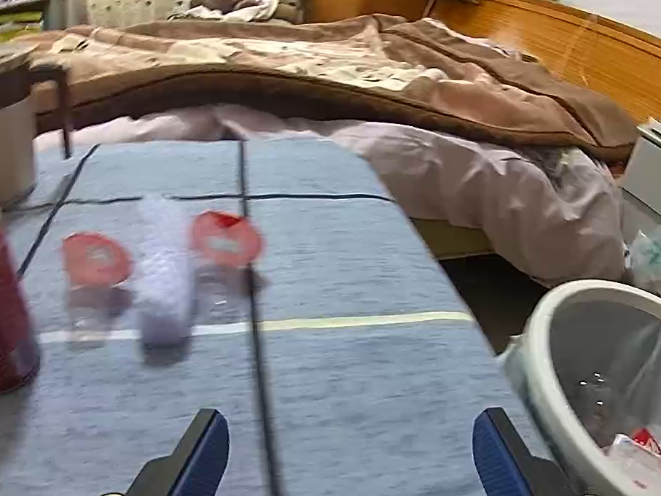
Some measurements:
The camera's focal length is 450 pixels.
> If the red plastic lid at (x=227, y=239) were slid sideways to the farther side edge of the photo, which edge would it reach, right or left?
Right
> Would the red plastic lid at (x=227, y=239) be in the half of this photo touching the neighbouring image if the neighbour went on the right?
No
